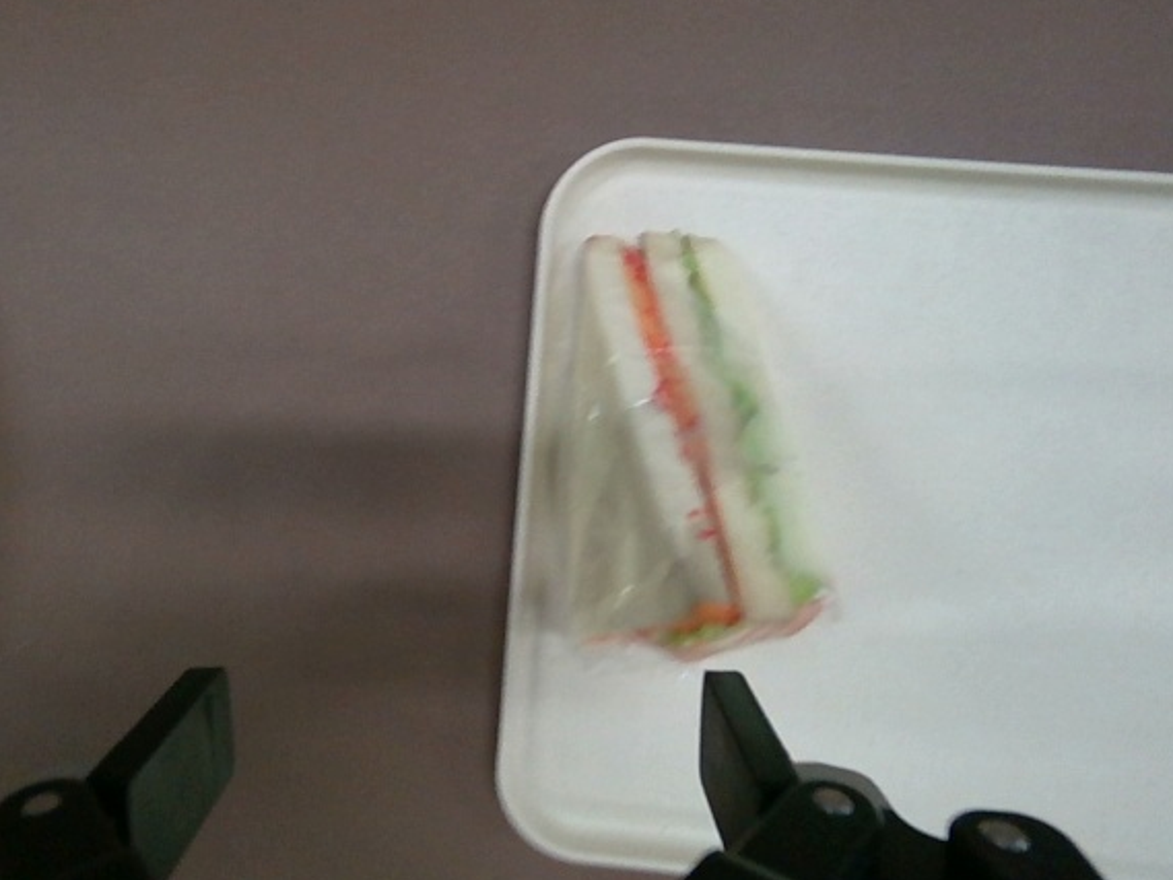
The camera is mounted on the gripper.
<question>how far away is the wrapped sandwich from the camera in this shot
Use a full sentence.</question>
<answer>In this image, the depth of the wrapped sandwich is roughly 8.1 in.</answer>
